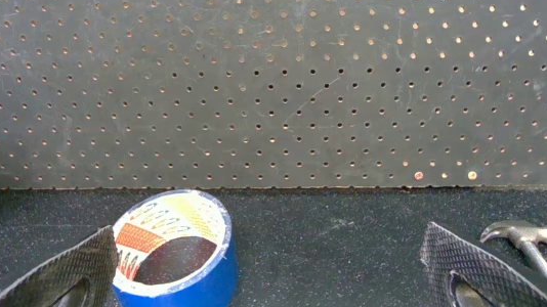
Q1. If a sheet slid horizontally across the camera's lens and covered the hammer @ (528, 234) before the tape roll @ (176, 267), which side did it come in from, right or left?
A1. Right

Q2. Would pulling the hammer @ (528, 234) toward the tape roll @ (176, 267) mean dragging it to the right in the image?
A2. No

